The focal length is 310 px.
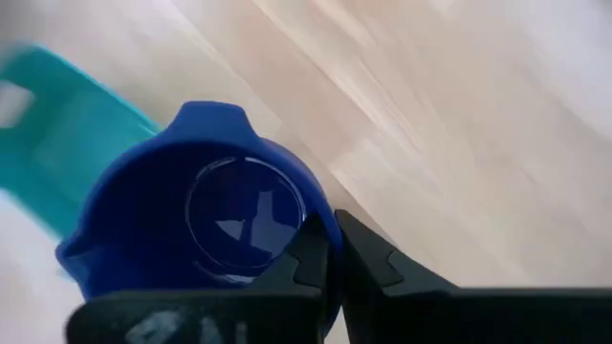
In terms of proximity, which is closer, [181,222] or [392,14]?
[181,222]

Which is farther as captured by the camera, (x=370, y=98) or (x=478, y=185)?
(x=370, y=98)

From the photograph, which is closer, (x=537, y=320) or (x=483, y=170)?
(x=537, y=320)

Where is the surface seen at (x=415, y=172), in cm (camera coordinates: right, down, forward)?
(7.5, 0.1, 21.0)

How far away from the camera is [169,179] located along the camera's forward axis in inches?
4.57

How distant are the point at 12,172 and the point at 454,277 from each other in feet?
1.061

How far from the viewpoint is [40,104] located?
0.780ft

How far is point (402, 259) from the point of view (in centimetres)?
6.9

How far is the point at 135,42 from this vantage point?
0.863 feet

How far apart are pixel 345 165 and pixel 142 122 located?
16.3 centimetres

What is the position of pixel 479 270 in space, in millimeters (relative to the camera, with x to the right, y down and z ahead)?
(110, 64, 195)

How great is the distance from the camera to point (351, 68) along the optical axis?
8.97 inches

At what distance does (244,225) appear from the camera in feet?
0.420

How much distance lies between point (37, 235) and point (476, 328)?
32.5 centimetres

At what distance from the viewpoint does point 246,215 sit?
0.127 meters

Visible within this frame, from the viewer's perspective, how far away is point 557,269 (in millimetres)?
187

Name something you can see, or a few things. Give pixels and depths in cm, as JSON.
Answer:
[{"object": "dark blue cup", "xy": [207, 225], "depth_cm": 12.8}]

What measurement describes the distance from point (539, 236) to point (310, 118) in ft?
0.551
